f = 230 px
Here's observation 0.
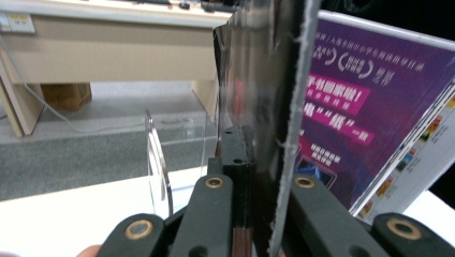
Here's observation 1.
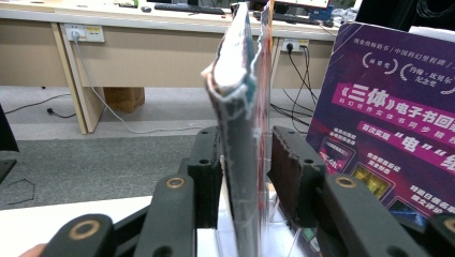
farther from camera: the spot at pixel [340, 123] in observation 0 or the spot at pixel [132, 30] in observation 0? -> spot at pixel [132, 30] in observation 0
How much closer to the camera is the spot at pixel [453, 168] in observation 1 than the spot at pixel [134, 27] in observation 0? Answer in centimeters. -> 108.9
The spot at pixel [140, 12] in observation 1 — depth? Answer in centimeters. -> 126.3
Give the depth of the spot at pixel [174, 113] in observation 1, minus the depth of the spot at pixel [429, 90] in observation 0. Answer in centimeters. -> 170.1
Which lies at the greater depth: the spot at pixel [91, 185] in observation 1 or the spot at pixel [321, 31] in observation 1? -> spot at pixel [321, 31] in observation 1
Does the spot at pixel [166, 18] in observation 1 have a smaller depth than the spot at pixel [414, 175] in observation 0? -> no
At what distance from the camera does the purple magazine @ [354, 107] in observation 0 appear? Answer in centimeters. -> 19.4
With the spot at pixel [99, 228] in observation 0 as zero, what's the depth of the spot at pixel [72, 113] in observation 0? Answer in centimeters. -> 131.9
